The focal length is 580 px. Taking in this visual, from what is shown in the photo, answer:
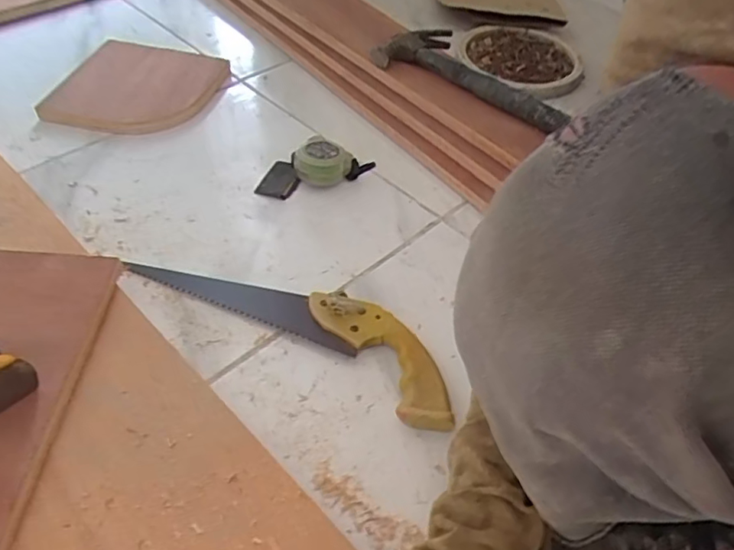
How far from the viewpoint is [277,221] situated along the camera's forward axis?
700 mm

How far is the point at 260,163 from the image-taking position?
0.764 m

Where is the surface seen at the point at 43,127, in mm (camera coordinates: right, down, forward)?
(-439, -200, 793)

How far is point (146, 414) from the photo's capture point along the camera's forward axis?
0.510 meters

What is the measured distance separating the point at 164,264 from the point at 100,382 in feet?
0.542

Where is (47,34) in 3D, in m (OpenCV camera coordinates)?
(-0.513, -0.387, 0.940)

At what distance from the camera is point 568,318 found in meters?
0.160

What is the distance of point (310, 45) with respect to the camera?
2.959ft

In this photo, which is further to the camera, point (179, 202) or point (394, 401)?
point (179, 202)

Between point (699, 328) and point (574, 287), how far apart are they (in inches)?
1.27

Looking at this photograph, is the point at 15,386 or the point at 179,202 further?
the point at 179,202

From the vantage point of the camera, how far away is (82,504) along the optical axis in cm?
45.7

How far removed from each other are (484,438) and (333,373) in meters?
0.237

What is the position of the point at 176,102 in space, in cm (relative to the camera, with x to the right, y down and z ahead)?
(-26.3, -23.8, 80.6)

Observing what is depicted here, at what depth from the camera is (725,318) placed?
0.132 metres

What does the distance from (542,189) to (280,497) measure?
1.246 ft

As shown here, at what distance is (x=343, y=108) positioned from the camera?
834 millimetres

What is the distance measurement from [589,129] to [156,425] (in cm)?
44.8

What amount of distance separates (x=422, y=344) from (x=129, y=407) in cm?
27.6

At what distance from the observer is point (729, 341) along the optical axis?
0.133 meters

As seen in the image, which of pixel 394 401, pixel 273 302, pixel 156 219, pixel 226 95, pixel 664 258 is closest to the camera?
pixel 664 258

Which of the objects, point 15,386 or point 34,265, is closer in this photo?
point 15,386

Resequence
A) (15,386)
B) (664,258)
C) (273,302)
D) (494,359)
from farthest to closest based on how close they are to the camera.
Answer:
(273,302), (15,386), (494,359), (664,258)
